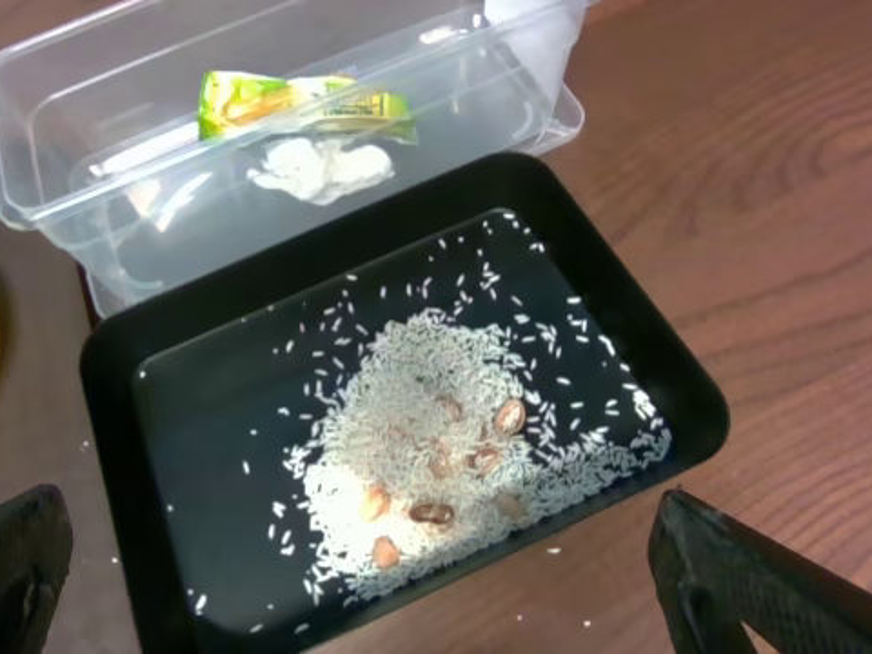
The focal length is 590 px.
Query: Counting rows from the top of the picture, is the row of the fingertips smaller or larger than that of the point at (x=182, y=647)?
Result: smaller
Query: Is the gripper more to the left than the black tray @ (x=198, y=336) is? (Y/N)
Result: N
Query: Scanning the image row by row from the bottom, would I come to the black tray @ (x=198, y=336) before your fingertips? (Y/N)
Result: N
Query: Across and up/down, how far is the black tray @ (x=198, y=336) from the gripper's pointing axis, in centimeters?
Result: 8.9 to the left and 7.5 down
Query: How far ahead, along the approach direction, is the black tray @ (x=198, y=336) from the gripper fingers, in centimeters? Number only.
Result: 23.1
